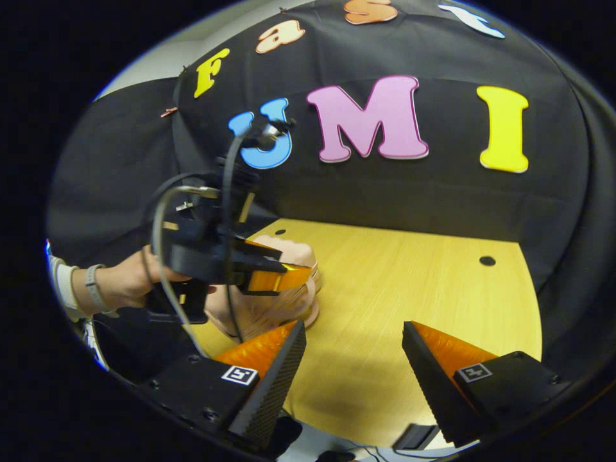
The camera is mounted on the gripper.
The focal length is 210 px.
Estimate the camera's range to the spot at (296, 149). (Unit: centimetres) 71.4 cm
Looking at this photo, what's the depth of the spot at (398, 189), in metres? 0.605 m
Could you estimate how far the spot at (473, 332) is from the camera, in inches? 10.4 in
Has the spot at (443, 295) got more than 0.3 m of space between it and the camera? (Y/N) Y
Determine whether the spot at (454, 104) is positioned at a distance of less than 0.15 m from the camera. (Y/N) N
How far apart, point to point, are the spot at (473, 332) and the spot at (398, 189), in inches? 20.7 in
